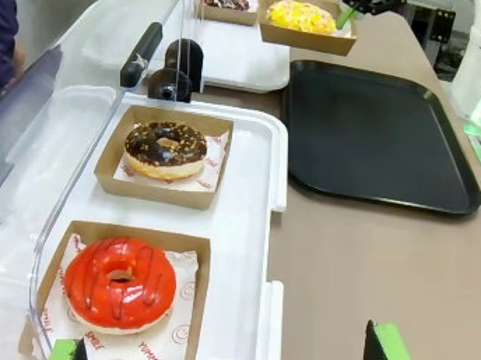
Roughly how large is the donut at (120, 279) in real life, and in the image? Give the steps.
Actual span ≈ 9.2 cm
Edges: (65, 286), (175, 286)
Span in the image = 175 - 65 = 110 px
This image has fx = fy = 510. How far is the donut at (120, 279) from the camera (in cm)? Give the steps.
Depth = focal length × actual span / span in the image = 510 × 9.2 / 110 = 42.7 cm
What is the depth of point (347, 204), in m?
0.554
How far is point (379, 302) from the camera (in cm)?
45.0
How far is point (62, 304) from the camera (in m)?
0.409
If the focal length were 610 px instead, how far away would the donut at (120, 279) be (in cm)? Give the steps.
Depth = focal length × actual span / span in the image = 610 × 9.2 / 110 = 51.0 cm
